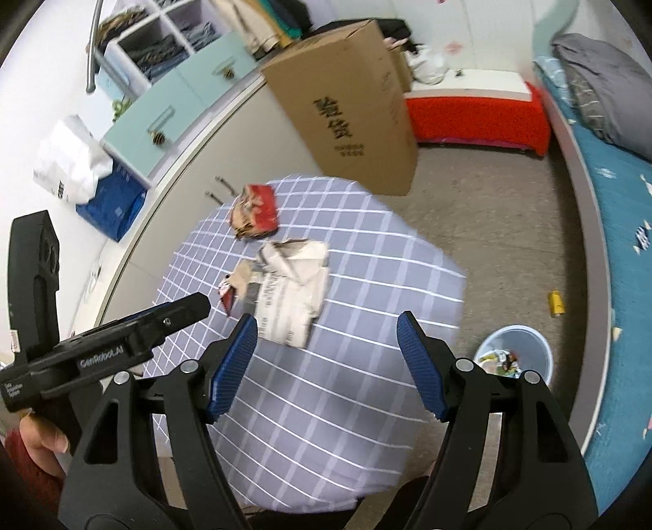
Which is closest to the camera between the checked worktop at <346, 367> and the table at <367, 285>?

checked worktop

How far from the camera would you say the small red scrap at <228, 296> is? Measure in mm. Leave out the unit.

364

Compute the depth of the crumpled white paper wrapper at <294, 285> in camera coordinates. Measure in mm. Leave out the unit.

309

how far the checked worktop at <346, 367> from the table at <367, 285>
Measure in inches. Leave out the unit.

3.8

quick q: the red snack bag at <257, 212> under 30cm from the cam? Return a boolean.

False

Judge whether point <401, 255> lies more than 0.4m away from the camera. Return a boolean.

False

